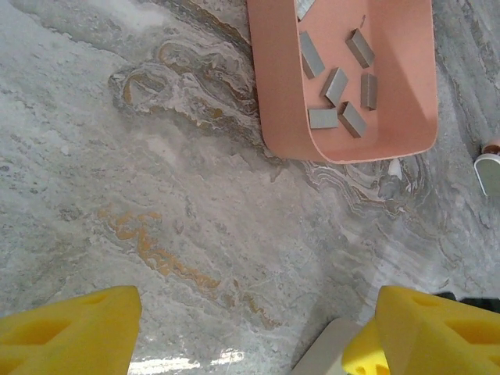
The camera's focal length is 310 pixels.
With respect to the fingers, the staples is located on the right.
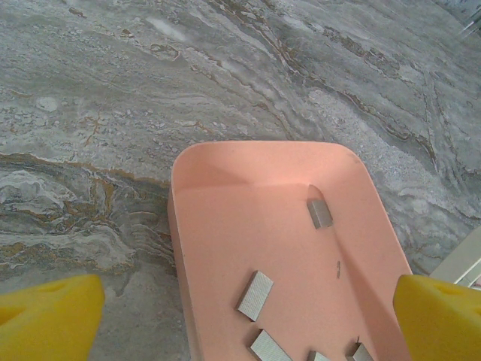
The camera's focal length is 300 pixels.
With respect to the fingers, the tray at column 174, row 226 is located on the left.
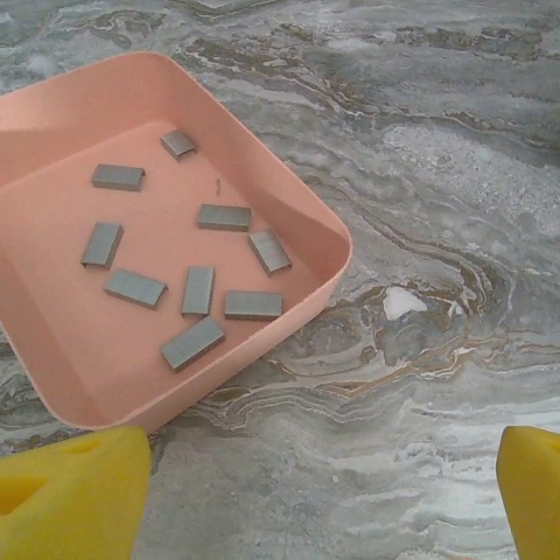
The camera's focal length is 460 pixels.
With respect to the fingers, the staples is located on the left.
